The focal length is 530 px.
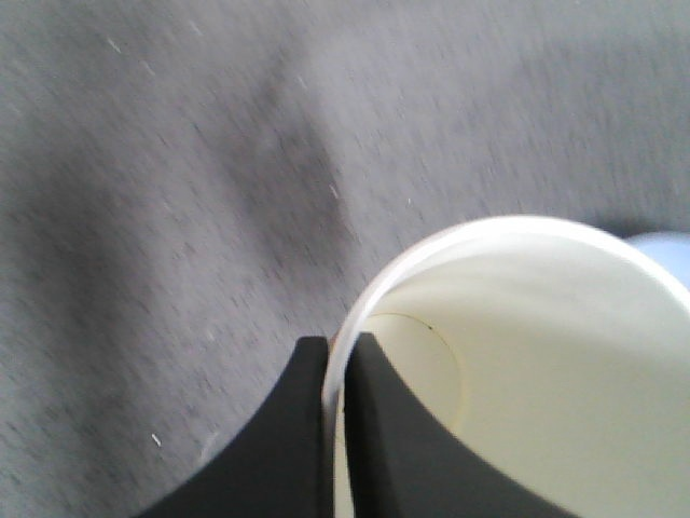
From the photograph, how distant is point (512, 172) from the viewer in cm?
38.6

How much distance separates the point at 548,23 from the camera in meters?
0.43

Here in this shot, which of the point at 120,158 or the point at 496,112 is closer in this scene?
the point at 120,158

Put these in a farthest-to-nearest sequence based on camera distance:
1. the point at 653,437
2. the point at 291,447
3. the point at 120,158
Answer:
the point at 120,158
the point at 653,437
the point at 291,447

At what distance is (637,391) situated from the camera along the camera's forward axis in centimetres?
12.5

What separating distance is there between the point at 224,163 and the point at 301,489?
29.1 centimetres

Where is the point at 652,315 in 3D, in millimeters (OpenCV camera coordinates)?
(70, 17, 115)

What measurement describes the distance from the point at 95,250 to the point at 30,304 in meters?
0.04

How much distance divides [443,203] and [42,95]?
10.27 inches

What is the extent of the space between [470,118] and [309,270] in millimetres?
167

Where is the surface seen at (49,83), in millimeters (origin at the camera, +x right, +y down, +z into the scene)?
(-167, -91, 323)

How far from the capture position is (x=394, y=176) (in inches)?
14.31

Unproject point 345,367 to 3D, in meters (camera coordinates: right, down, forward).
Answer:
(0.003, 0.025, 0.102)

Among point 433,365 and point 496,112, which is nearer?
point 433,365

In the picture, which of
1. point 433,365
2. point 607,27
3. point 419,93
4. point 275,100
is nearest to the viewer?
point 433,365

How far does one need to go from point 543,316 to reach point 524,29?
0.35m

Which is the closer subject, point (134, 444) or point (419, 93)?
point (134, 444)

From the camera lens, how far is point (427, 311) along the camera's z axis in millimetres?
175

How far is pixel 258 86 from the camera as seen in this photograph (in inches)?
13.98

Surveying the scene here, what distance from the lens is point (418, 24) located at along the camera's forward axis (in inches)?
15.70

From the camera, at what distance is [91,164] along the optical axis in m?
0.32

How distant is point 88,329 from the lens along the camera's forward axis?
296 millimetres

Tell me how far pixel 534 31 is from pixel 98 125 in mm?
332
